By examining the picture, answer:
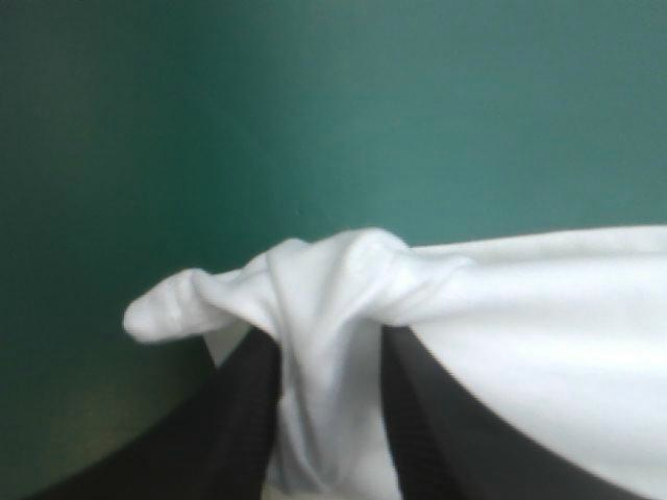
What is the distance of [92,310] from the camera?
0.172m

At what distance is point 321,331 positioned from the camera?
0.396 ft

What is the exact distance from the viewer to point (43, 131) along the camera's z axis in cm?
18.1

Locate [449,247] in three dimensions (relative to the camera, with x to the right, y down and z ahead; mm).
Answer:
(40, 8, 173)

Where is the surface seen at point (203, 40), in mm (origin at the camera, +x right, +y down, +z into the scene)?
(-45, -66, 185)

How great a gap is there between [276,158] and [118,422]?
10.1cm

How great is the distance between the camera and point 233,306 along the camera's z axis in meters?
0.125

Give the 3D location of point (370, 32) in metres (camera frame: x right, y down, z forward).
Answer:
(0.015, -0.069, 0.185)

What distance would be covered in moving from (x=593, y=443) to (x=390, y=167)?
4.06 inches

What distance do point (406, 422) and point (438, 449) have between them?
2.3 cm

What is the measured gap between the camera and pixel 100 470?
0.212 ft

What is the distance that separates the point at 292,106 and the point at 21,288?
0.110 m

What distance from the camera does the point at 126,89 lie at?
0.601 ft

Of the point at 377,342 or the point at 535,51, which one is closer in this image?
the point at 377,342

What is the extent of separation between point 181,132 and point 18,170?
0.188 ft

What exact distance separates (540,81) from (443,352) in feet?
0.342

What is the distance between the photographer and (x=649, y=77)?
0.182 meters

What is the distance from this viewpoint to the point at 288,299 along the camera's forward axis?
0.409 feet

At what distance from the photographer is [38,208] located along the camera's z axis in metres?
0.177
